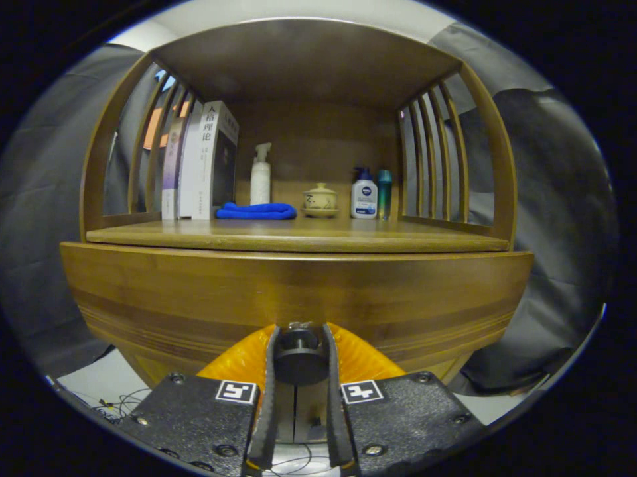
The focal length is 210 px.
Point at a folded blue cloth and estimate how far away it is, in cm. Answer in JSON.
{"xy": [255, 211], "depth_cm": 36.7}
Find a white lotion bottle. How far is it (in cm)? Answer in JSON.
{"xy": [363, 195], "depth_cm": 47.5}
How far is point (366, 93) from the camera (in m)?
0.386
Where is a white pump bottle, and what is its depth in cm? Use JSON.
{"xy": [261, 175], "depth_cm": 44.8}
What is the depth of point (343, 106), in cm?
46.4
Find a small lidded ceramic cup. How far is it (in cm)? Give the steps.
Position in the image: (320, 199)
Edge pixels: (304, 200), (336, 200)
Size in the image = 336 - 304 = 32 px
True size ≈ 6.8 cm
Depth = focal length × true size / size in the image = 210 × 6.8 / 32 = 44.6 cm
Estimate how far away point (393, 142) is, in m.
0.486
